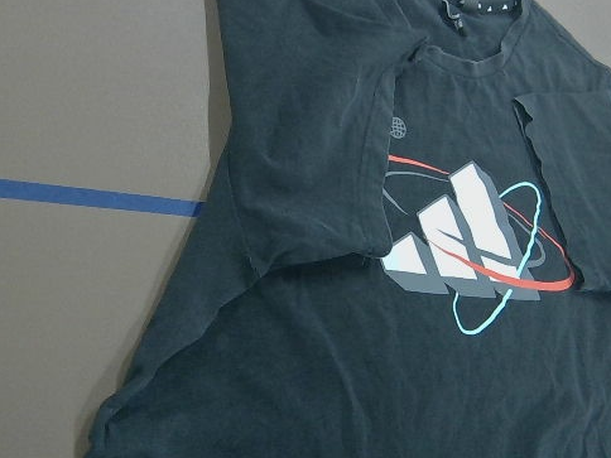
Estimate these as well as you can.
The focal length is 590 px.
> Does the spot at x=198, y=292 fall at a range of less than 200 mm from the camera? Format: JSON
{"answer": false}
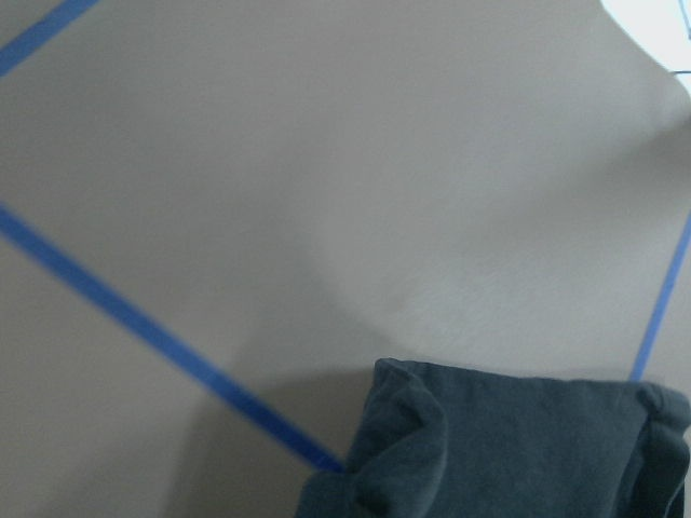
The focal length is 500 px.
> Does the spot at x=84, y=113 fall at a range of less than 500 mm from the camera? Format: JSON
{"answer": true}
